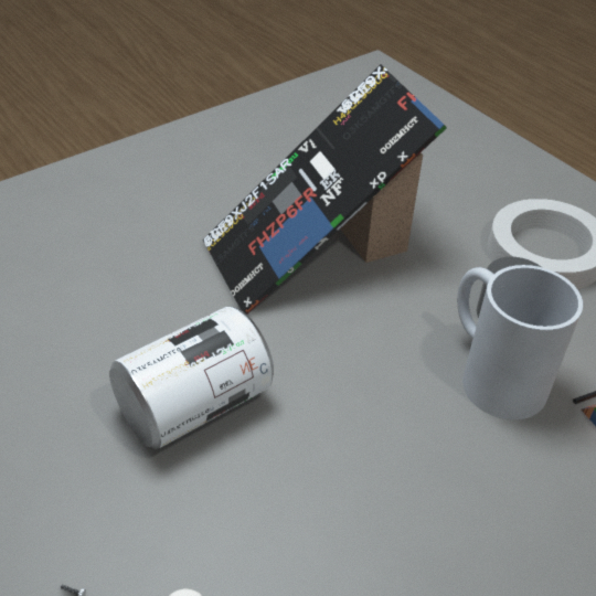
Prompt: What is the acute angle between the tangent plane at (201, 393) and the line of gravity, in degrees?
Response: Approx. 29°.

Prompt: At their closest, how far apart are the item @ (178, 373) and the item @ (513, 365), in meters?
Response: Approx. 0.158 metres.

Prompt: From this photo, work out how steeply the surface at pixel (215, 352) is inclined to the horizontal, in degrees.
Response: Approx. 26°.

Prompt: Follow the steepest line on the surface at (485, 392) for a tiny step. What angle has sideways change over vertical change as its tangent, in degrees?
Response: Approx. 0°.

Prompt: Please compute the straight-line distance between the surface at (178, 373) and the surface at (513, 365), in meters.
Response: Approx. 0.250 metres.

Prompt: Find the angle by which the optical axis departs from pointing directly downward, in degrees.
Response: Approx. 46°.

